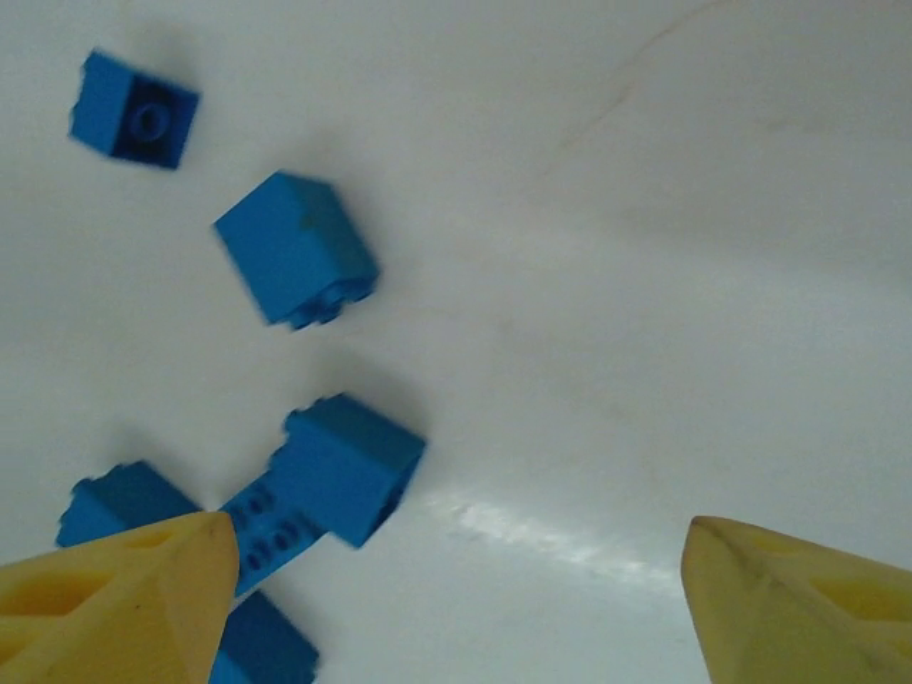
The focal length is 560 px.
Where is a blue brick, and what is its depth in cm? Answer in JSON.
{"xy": [346, 462], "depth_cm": 17.7}
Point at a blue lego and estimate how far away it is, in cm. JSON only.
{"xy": [131, 114], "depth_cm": 19.0}
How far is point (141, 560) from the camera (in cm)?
7.3
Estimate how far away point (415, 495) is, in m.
0.207
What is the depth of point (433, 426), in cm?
20.1
